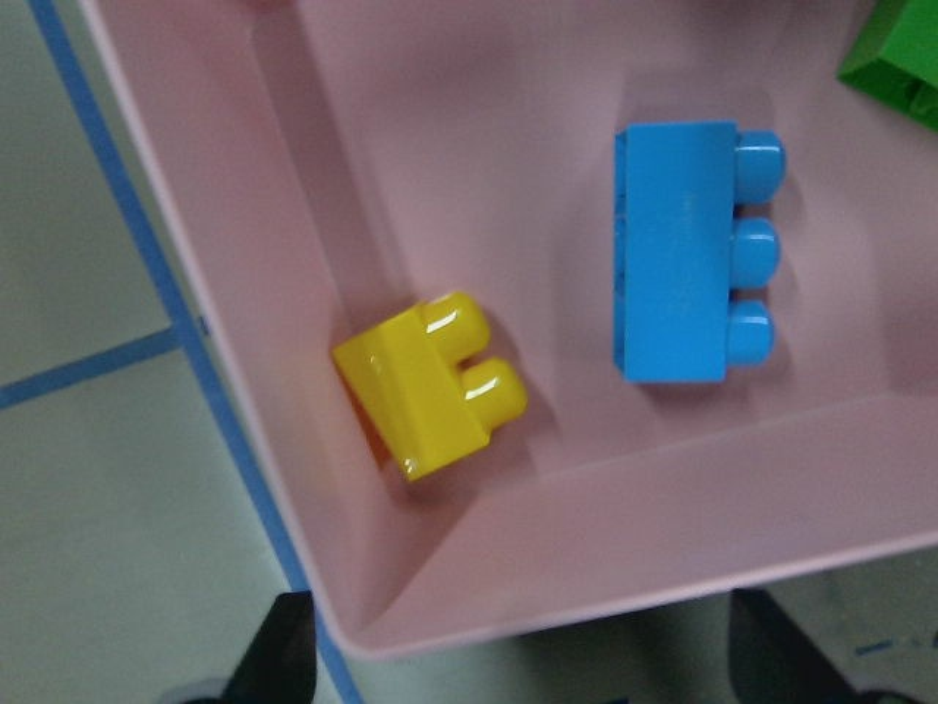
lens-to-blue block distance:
248 mm
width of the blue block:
59 mm
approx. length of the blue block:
93 mm
